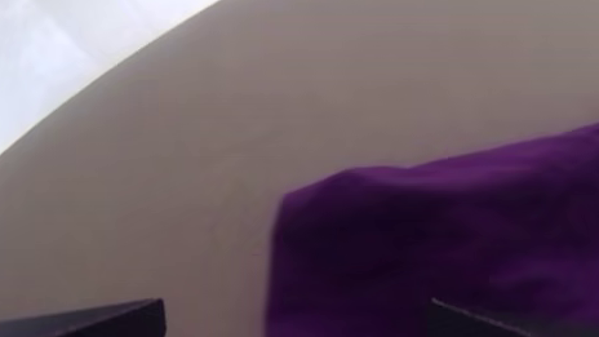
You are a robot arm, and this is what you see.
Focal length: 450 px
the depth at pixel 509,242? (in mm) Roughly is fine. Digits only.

153

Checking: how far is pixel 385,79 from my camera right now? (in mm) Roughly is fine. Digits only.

244

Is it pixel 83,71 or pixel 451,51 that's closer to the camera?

pixel 451,51

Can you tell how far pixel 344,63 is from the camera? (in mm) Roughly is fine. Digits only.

257

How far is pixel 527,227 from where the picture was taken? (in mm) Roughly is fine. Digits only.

153

